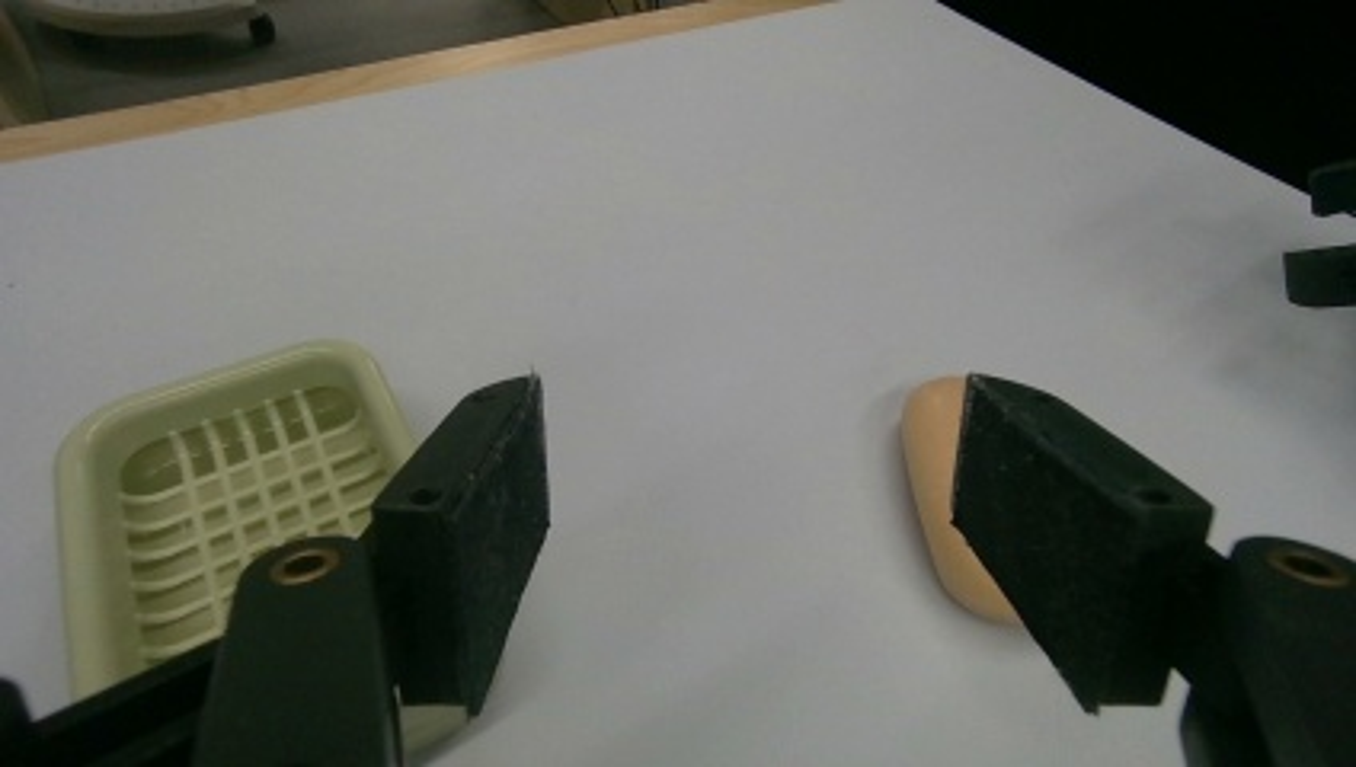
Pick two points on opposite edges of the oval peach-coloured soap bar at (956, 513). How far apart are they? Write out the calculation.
True size ≈ 8.2 cm
Edges: (927, 384), (979, 615)
Apparent size = √((979 − 927)² + (615 − 384)²) = 237 px
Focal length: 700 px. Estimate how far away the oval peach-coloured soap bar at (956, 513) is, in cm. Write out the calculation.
Distance = focal length × true size ÷ apparent size = 700 × 8.2 ÷ 237 = 24.2 cm
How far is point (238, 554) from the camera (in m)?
0.191
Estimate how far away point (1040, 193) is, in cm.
37.8
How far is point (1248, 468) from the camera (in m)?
0.267
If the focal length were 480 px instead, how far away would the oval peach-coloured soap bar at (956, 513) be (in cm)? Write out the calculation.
Distance = focal length × true size ÷ apparent size = 480 × 8.2 ÷ 237 = 16.6 cm
